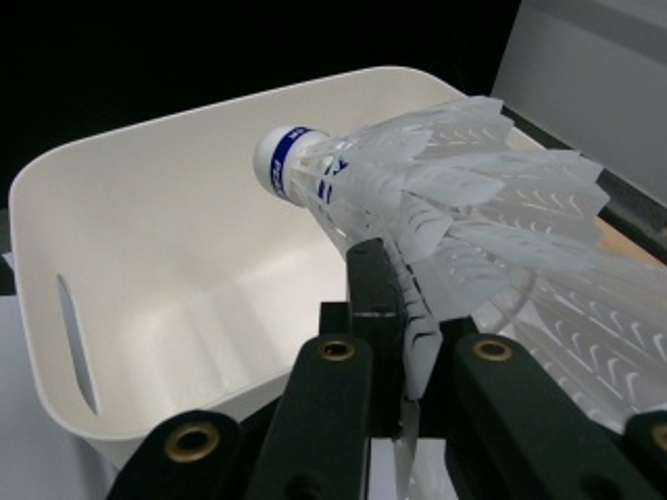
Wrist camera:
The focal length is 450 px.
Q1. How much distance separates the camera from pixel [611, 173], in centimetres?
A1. It's 135.5 cm away.

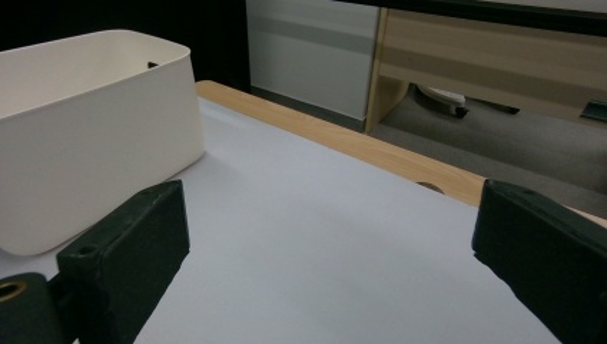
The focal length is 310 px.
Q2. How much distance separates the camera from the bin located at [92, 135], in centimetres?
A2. It's 29.7 cm away.

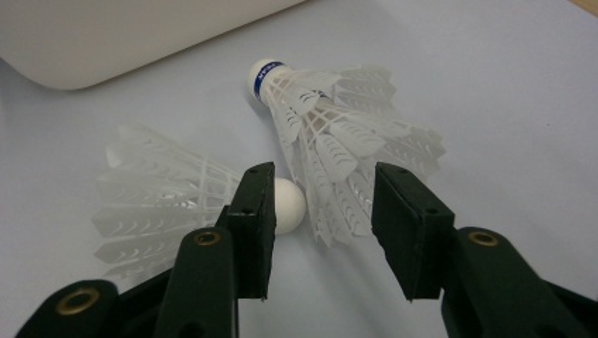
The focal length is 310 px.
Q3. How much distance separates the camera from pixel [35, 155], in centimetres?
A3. It's 17.4 cm away.

